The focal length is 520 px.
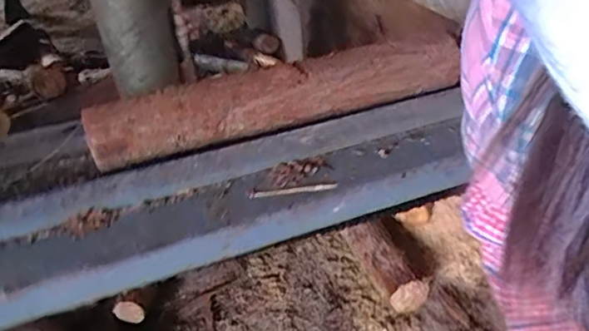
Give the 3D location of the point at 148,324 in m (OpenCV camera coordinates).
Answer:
(-0.421, 0.459, 1.502)

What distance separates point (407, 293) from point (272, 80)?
107.1cm

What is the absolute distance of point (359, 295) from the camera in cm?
163.0

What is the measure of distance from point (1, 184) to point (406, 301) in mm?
1199

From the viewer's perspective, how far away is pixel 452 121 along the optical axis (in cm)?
68.9

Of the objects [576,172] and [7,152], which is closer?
[576,172]

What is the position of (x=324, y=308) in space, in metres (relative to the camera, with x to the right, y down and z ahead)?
(0.093, 0.441, 1.604)

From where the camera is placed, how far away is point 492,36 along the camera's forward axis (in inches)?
9.66

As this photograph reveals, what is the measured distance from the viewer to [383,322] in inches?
60.90

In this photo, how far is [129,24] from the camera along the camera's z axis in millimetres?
1162

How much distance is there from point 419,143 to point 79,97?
6.306 ft

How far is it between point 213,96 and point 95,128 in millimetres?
142

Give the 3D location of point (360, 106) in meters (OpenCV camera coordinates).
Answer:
(0.088, -0.078, 0.695)

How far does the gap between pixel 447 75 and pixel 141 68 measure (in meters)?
0.822

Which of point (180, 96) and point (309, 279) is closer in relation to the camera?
point (180, 96)

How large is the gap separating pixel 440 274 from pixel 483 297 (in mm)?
144

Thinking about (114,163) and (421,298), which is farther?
(421,298)

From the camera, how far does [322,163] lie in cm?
64.1

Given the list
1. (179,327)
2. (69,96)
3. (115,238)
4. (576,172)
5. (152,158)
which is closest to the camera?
(576,172)

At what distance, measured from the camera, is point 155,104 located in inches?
24.44

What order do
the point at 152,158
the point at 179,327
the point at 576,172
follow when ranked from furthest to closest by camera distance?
the point at 179,327 > the point at 152,158 > the point at 576,172

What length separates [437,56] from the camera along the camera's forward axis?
2.367 ft

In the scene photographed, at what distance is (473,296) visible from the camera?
1.611 m
